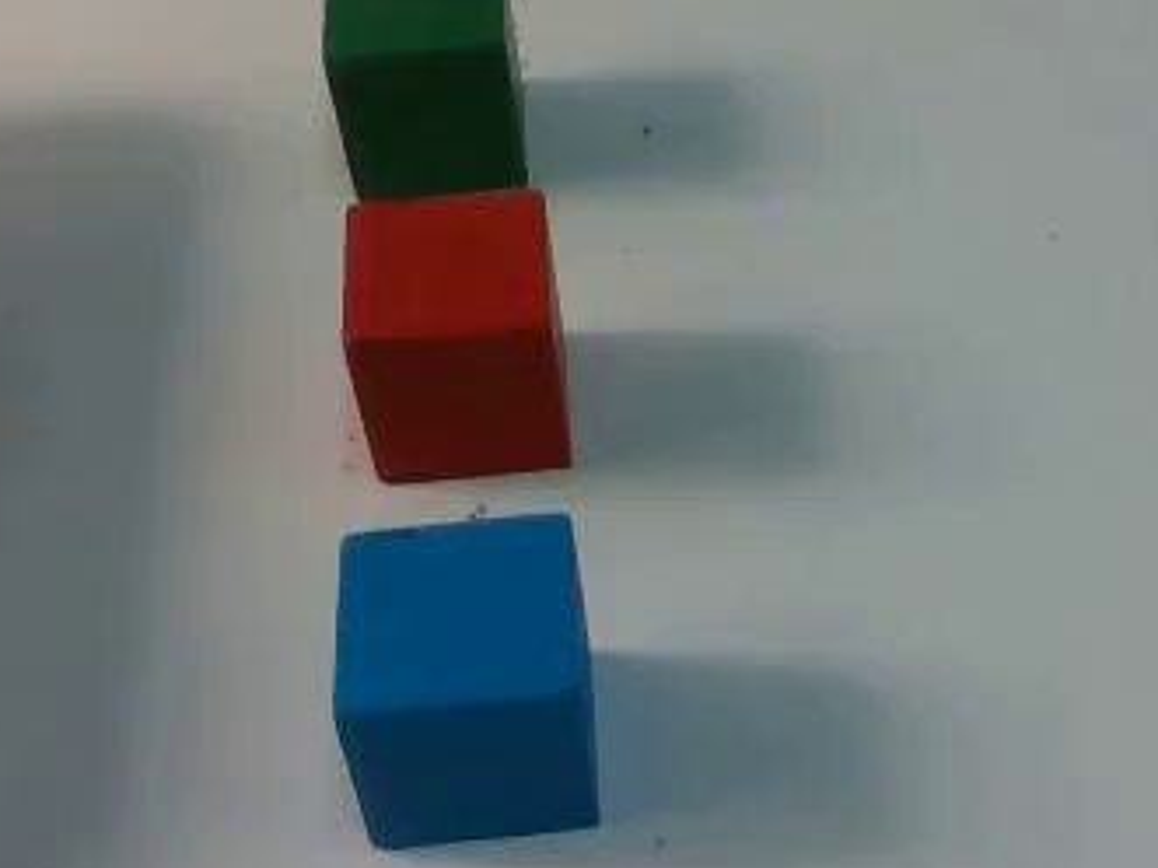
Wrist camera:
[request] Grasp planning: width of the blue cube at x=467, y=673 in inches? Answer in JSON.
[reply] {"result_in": 2.0}
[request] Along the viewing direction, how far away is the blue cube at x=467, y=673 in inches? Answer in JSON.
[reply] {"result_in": 16.3}
